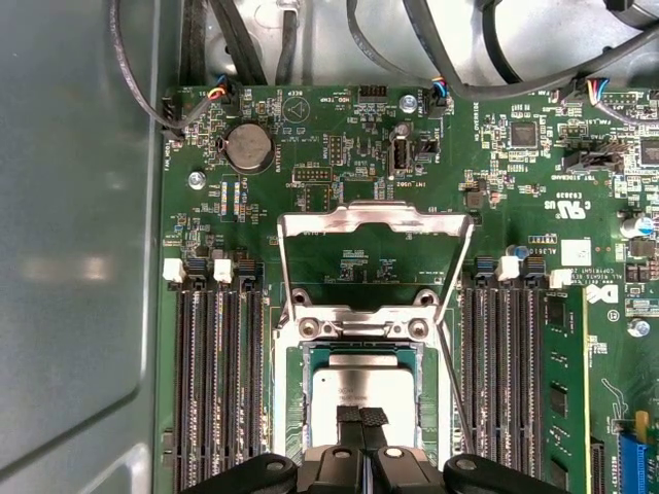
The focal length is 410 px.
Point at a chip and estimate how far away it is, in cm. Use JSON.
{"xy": [522, 131], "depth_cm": 18.2}
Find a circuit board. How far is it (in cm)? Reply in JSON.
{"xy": [552, 313], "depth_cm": 16.4}
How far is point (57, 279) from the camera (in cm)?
11.8
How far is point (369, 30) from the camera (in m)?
0.201
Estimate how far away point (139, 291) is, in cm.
16.9
